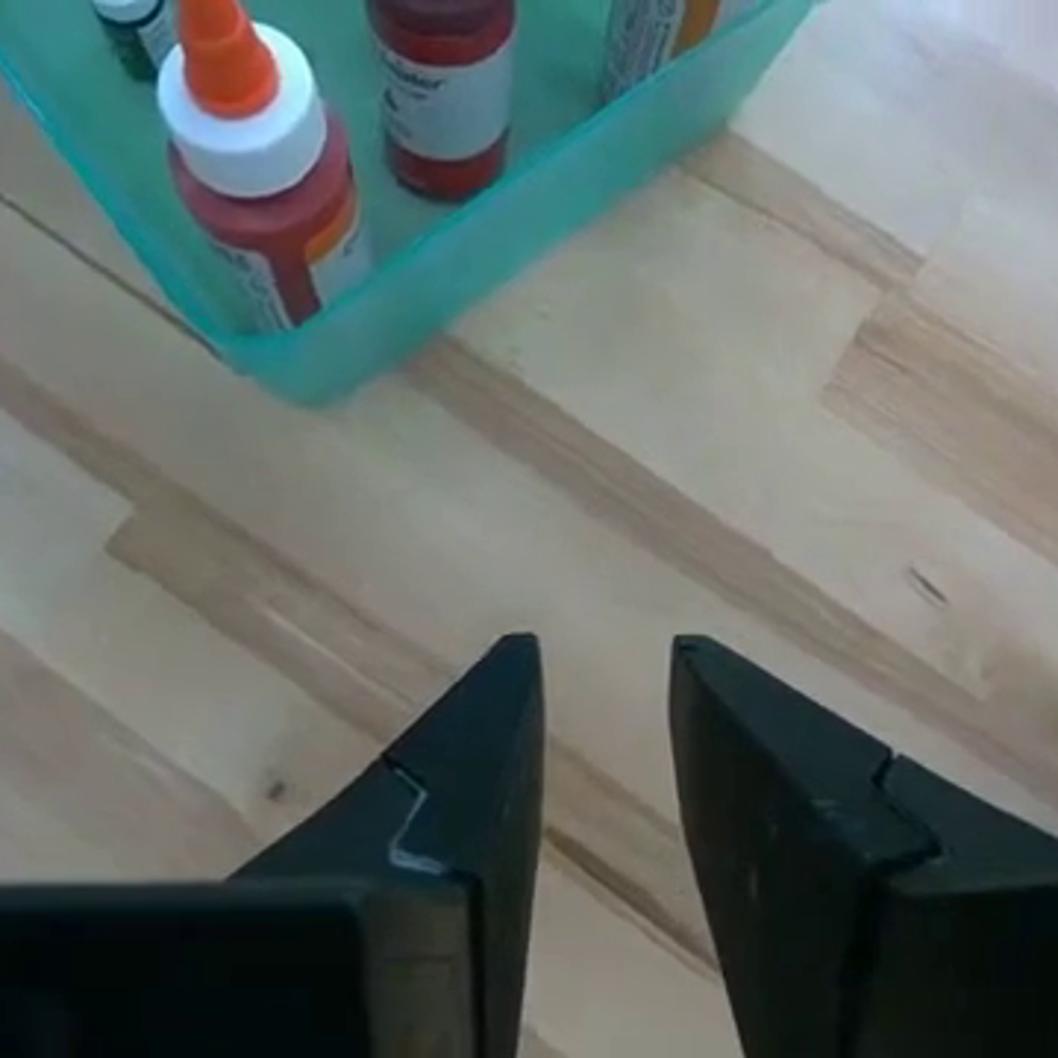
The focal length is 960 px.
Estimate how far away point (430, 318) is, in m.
0.24
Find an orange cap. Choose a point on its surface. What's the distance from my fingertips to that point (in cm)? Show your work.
Where the fingertips would meet: at (628, 690), depth ≈ 10.9 cm
Orange cap: at (227, 57), depth ≈ 15.3 cm
Ahead = object depth - fingertip depth = 15.3 - 10.9 = 4.4 cm
Right of the fingertips ≈ -6.0 cm
Down from the fingertips ≈ -9.4 cm
Straight-line distance = √(ahead² + right² + down²) = √(4.4² + (-6.0)² + (-9.4)²) = 12.0 cm
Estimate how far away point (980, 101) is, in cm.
28.8
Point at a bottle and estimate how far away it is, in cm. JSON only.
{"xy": [260, 136], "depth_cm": 16.3}
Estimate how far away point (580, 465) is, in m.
0.26
